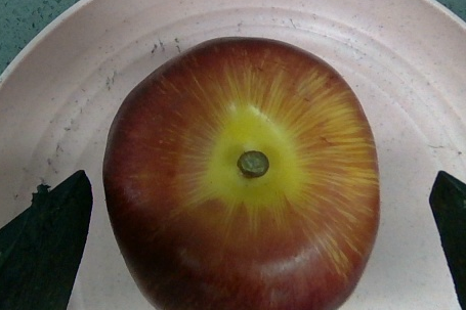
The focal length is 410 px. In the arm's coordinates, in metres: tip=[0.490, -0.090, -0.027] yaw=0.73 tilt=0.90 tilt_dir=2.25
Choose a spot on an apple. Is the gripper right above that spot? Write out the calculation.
Apple: at (242, 179)
Going straight down, the gripper lands at: (261, 185)
Gap right in the picture ≈ -0.006 m
Gap up in the picture ≈ -0.001 m
Picture right, in the arm's axes = (cos(yaw), sin(yaw)) = (cos(0.73), sin(0.73)) = (0.745, 0.667)
Picture up, in the arm's axes = (-sin(yaw), cos(yaw)) = (-0.667, 0.745)
Move = gap right × picture right + gap up × picture up = -0.006 × (0.745, 0.667) + (-0.001) × (-0.667, 0.745) = (-0.004, -0.005) m
New position = tip + move = (0.490, -0.090) + (-0.004, -0.005) = (0.486, -0.095) m
Distance to move = √((-0.004)² + (-0.005)²) = 0.006 m
Lined up (within 0.02 m)? 0.006 < 0.02, so yes
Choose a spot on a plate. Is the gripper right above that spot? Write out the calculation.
Plate: at (447, 105)
Going straight down, the gripper lands at: (261, 185)
Gap right in the picture ≈ 0.087 m
Gap up in the picture ≈ 0.045 m
Picture right, in the arm's axes = (cos(yaw), sin(yaw)) = (cos(0.73), sin(0.73)) = (0.745, 0.667)
Picture up, in the arm's axes = (-sin(yaw), cos(yaw)) = (-0.667, 0.745)
Move = gap right × picture right + gap up × picture up = 0.087 × (0.745, 0.667) + 0.045 × (-0.667, 0.745) = (0.035, 0.092) m
New position = tip + move = (0.490, -0.090) + (0.035, 0.092) = (0.525, 0.002) m
Distance to move = √(0.035² + 0.092²) = 0.098 m
Lined up (within 0.02 m)? 0.098 ≥ 0.02, so no
